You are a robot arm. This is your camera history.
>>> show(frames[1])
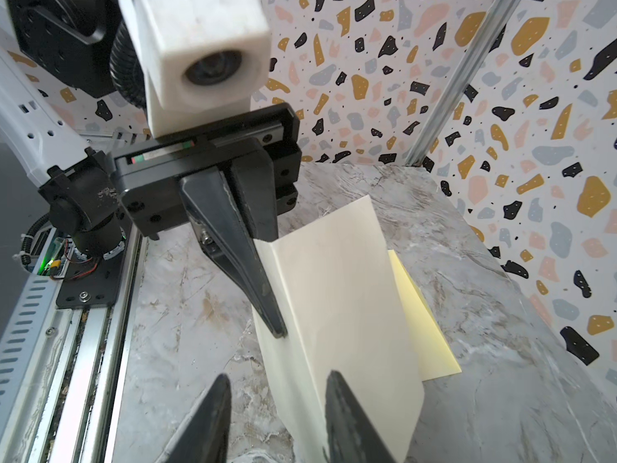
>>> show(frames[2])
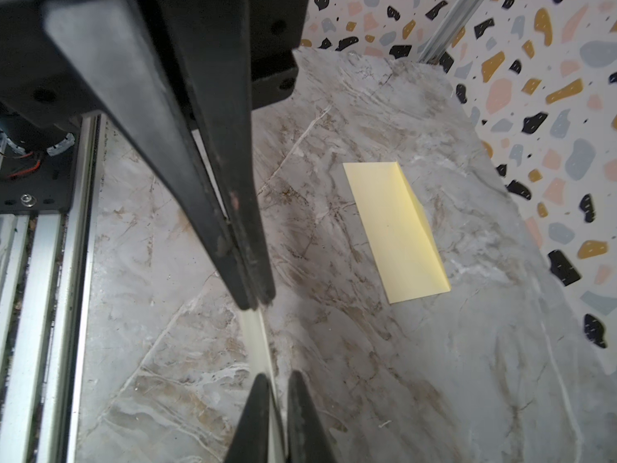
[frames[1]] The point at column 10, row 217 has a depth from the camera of 39.5 cm.
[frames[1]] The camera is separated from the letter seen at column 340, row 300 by 13.6 cm.
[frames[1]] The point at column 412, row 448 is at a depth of 36.5 cm.
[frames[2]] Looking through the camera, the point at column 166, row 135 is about 6.3 cm away.
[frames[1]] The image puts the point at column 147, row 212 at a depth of 13.3 cm.
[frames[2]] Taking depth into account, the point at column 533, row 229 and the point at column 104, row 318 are 71.9 cm apart.
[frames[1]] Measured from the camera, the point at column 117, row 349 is 33.6 cm away.
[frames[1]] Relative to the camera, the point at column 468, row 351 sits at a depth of 48.2 cm.
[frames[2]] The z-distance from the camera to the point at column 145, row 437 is 24.8 cm.
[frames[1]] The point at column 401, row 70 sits 69.2 cm from the camera.
